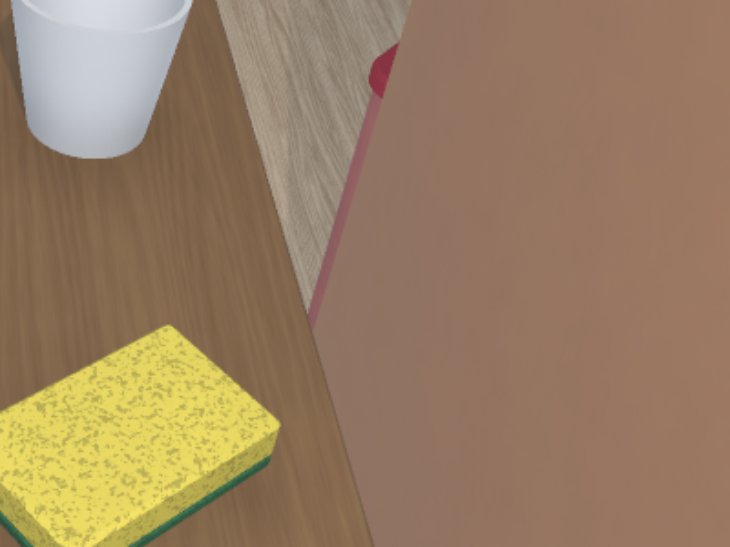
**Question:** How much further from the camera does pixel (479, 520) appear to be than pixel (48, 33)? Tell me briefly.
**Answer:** Pixel (479, 520) is 0.582 m farther back.

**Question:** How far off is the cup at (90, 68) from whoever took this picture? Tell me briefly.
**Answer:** It's roughly 0.554 m from the lens.

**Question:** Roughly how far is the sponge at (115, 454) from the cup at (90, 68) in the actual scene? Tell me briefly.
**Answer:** Estimated: 0.194 m.

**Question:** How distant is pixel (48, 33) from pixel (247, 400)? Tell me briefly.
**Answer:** Close to 0.190 m.

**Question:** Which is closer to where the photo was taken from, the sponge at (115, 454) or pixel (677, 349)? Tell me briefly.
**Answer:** the sponge at (115, 454)

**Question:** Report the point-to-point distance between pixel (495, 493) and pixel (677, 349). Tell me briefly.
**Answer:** Best guess: 0.299 m.

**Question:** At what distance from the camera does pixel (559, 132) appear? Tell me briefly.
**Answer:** About 1.006 m.

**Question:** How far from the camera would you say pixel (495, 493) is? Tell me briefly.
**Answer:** Roughly 1.097 m from the viewpoint.

